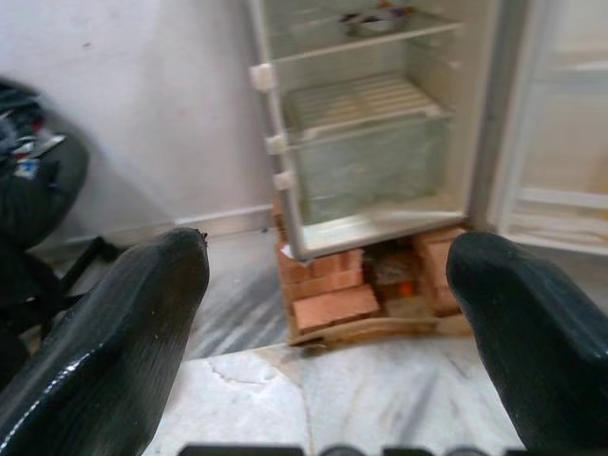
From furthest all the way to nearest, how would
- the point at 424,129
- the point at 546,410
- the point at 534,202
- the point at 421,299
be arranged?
the point at 421,299 > the point at 424,129 > the point at 534,202 > the point at 546,410

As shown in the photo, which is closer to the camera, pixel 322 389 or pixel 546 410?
pixel 546 410

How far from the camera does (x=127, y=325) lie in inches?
2.41

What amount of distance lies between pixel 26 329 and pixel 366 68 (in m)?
0.987

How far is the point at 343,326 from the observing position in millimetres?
919

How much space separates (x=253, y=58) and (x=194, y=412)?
2.457 feet

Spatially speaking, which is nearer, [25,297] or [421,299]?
[25,297]

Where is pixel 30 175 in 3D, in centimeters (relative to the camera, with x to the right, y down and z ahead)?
(-57.0, -10.6, 80.3)

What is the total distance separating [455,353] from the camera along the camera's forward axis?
0.888 metres

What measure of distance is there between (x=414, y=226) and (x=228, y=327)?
546mm

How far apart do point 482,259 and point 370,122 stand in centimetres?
78.3

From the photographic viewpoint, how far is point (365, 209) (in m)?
0.960

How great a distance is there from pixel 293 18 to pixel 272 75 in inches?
11.93

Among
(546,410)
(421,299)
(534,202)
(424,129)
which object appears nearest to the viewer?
(546,410)

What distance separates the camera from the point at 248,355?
37.70 inches

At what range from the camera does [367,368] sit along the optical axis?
890mm

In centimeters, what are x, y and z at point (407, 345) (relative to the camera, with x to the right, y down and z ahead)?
(23.8, 28.0, 91.8)

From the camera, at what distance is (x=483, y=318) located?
85 mm

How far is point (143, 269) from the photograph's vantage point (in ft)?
0.237

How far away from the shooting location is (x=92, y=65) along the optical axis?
0.963 metres

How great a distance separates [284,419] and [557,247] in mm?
653

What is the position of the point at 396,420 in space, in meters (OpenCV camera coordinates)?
(0.186, 0.399, 0.797)
